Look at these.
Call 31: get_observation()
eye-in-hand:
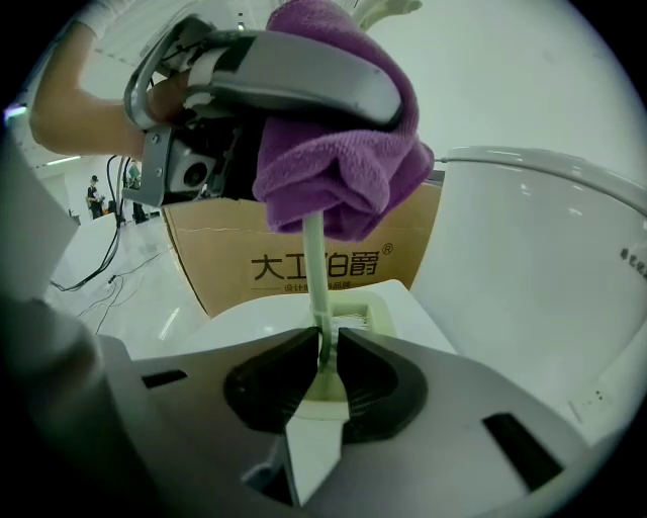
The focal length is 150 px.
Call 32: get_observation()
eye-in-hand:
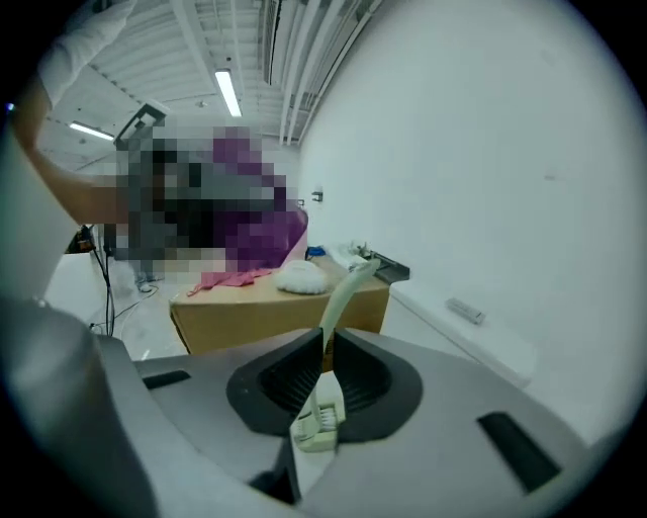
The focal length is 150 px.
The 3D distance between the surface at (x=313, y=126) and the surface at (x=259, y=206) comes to two thousand eight hundred thirty millimetres.
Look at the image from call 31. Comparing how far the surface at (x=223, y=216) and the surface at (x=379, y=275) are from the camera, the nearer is the surface at (x=223, y=216).
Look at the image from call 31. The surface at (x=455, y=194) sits two hundred two millimetres from the camera.
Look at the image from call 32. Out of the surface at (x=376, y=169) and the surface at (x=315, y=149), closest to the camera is the surface at (x=376, y=169).
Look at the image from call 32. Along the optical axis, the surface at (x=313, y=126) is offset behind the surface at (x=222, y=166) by one thousand nine hundred sixty-two millimetres.
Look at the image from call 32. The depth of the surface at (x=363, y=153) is eight hundred sixty-nine millimetres.
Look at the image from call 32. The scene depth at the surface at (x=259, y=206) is one hundred twenty-eight millimetres.
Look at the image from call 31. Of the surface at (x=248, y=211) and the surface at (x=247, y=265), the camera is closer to the surface at (x=248, y=211).
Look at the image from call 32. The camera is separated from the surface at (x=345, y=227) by one thousand one hundred fifty-two millimetres.
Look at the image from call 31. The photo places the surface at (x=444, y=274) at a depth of two hundred forty-two millimetres.
